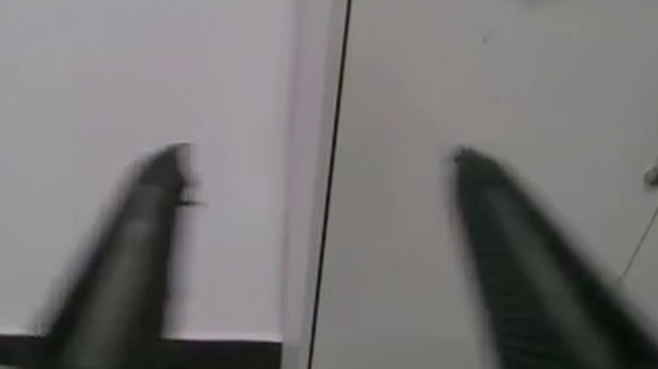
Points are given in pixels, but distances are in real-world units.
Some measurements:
est. distance the point at column 65, row 81 to the point at column 528, row 73: 43 centimeters.
measured depth of the point at column 133, row 44: 60 centimeters.
the point at column 343, row 83 camera range: 37 centimeters.
